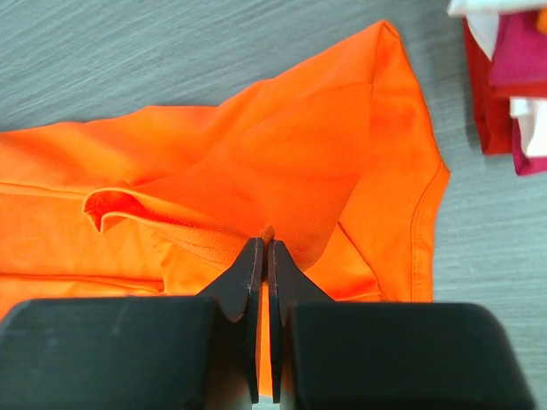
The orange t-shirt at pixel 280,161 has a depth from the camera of 23 centimeters.
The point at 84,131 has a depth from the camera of 31 centimeters.
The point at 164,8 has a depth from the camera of 27 centimeters.
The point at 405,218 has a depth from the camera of 23 centimeters.
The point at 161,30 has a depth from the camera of 28 centimeters.
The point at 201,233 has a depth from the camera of 19 centimeters.
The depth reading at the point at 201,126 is 27 centimeters.
